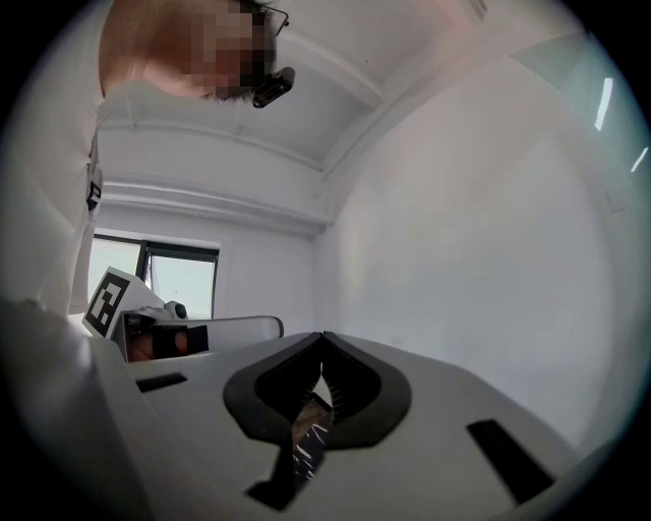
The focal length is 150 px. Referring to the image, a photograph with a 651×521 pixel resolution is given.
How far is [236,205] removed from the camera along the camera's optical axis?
1.194 m

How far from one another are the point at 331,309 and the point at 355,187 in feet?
3.982

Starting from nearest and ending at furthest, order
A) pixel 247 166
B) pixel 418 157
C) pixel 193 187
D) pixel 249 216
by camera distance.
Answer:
pixel 418 157 < pixel 193 187 < pixel 249 216 < pixel 247 166

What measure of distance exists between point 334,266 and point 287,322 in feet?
2.665

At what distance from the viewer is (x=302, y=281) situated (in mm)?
1813

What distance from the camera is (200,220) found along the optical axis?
131.0 centimetres

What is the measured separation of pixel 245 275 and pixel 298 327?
821 mm

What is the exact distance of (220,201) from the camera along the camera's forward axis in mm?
1121

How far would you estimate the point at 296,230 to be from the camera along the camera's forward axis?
5.715 feet

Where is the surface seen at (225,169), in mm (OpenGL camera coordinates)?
(-1180, 1050, -1464)

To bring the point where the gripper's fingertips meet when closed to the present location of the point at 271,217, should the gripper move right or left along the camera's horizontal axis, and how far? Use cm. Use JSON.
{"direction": "left", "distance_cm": 52.7}

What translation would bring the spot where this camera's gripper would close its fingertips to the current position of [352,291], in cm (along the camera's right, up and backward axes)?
(22.9, -22.2, -116.5)

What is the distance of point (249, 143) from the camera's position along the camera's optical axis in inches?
66.43

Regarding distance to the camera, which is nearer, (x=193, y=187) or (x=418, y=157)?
(x=418, y=157)

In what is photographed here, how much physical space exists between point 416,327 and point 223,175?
2.263m

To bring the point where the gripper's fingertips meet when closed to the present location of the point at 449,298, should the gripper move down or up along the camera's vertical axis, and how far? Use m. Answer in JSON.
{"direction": "down", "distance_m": 0.146}

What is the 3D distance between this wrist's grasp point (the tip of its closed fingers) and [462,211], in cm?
90.5

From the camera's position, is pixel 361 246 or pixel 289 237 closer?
pixel 361 246

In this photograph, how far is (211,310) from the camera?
1438mm

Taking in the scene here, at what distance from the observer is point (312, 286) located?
6.121 feet

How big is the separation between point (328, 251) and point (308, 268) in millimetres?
385

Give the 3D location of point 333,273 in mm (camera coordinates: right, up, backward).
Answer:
(70, -143, -1539)

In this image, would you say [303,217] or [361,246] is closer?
[361,246]

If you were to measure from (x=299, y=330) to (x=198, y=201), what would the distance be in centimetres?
164.6

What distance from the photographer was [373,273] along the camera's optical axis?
109.4cm

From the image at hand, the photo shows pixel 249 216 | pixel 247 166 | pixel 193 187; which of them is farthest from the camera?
pixel 247 166

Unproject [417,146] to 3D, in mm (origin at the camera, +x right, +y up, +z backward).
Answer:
(616, 763, -810)
